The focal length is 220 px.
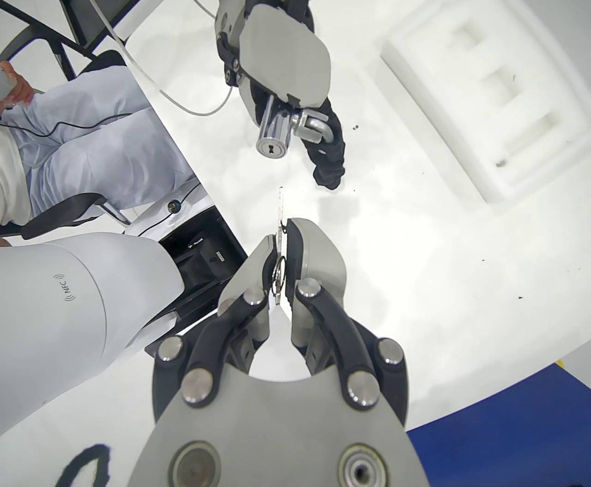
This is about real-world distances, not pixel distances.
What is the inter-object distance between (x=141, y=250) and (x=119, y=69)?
52.8 centimetres

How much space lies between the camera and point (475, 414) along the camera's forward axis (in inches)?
14.58

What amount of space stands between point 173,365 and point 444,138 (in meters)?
0.44

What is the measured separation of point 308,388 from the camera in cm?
6.1

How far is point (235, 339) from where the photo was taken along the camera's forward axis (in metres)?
0.07

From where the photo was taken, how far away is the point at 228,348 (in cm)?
7.0

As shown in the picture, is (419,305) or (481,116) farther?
(419,305)

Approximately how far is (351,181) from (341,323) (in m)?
0.35

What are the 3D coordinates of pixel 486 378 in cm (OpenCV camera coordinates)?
(37.5, 25.9, 35.9)

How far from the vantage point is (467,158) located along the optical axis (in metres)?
0.31

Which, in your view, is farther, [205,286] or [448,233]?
[205,286]

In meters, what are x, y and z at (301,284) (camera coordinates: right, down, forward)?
(0.007, 0.019, 0.085)

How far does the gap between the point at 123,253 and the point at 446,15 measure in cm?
64.6

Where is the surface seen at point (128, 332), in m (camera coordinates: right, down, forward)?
(-0.240, 0.149, 0.338)

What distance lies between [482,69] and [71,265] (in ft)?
2.16

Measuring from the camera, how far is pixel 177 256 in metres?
0.84

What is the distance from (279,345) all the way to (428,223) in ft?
3.21

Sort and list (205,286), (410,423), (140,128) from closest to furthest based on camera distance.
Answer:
(410,423)
(140,128)
(205,286)

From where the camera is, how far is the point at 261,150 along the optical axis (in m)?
0.13

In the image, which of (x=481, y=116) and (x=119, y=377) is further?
(x=119, y=377)

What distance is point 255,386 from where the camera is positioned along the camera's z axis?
63mm

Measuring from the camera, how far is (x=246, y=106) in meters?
0.16

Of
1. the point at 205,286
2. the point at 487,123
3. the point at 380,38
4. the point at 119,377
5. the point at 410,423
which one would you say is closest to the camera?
the point at 487,123
